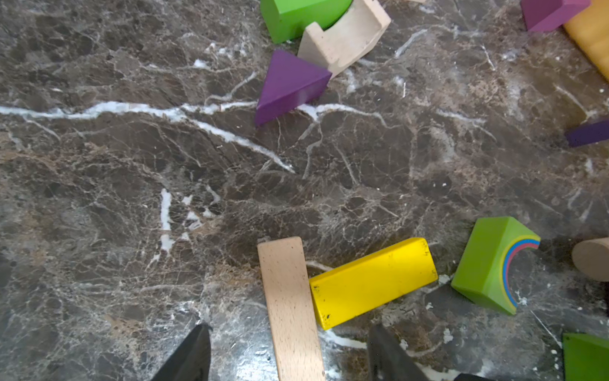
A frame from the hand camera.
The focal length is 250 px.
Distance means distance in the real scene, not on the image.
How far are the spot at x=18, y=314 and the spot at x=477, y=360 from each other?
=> 31.4 centimeters
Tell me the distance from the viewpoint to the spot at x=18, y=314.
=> 13.5 centimeters
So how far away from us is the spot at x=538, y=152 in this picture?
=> 23.9 centimeters
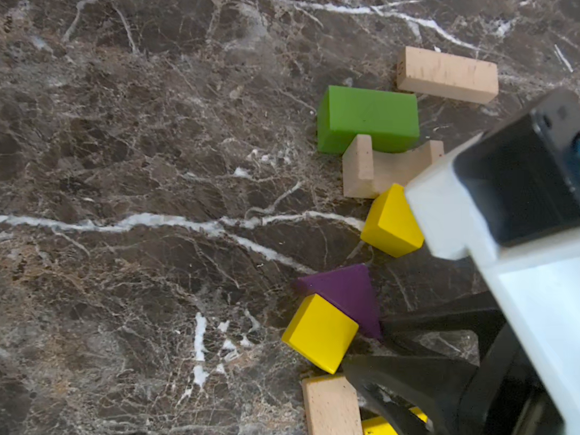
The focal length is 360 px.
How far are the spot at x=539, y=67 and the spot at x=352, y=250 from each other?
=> 22.7 centimeters
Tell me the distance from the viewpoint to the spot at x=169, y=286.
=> 21.3 centimeters
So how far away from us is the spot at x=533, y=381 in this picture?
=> 12.3 centimeters
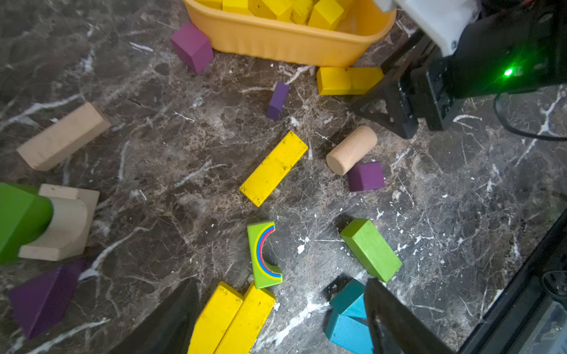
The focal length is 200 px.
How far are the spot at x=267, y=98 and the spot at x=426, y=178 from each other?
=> 24.2 centimeters
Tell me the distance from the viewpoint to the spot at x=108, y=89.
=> 22.5 centimeters
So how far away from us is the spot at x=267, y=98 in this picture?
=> 25.5 centimeters
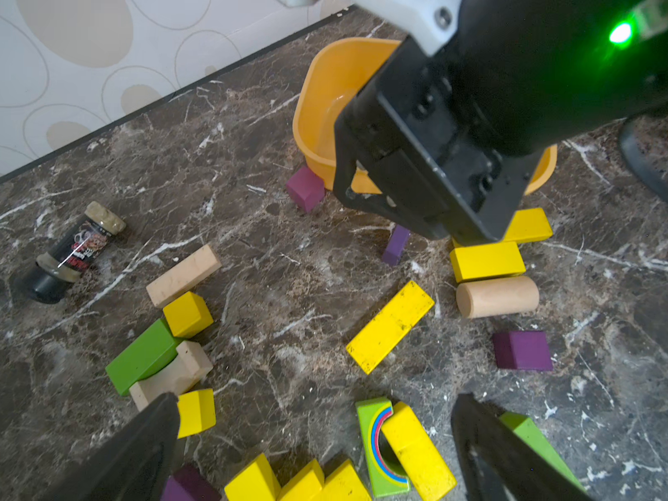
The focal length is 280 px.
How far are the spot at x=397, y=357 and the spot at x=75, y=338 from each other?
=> 33.2 centimeters
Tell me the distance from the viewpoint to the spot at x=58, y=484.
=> 23.7 centimeters
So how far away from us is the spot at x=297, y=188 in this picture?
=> 29.9 centimeters
